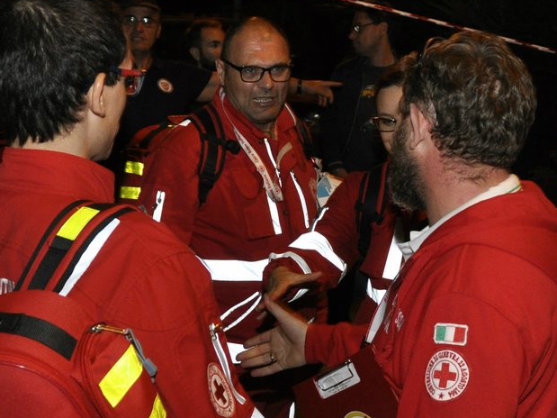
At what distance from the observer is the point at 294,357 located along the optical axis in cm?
265

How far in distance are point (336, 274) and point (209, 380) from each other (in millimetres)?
1723

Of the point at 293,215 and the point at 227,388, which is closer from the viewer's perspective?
the point at 227,388

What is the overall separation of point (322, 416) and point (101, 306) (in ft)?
2.16

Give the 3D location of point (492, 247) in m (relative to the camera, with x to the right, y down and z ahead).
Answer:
(0.46, 0.08, 1.97)

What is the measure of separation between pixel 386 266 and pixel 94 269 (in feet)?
5.99

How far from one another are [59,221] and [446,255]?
0.81m

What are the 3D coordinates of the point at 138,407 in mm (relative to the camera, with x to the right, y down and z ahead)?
(-232, 335, 1630)

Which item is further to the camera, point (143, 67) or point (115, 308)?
point (143, 67)

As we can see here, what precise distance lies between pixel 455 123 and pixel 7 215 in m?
0.98

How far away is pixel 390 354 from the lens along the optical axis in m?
2.10

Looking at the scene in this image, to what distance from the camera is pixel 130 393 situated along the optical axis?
1.62 m

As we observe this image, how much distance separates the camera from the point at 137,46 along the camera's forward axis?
19.7 feet

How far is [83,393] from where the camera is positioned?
5.12 feet

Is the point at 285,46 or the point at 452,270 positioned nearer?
the point at 452,270

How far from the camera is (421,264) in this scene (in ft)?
6.96

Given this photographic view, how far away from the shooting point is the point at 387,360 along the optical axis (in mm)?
2101

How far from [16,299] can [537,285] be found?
3.40 feet

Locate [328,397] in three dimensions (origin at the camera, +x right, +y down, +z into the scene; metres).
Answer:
(0.12, 0.43, 2.15)

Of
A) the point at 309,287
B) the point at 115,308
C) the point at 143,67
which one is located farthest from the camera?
the point at 143,67

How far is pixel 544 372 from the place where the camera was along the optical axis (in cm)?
200

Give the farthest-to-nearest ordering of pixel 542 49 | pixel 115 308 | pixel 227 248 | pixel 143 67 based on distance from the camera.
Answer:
pixel 542 49
pixel 143 67
pixel 227 248
pixel 115 308

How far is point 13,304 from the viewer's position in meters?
1.62
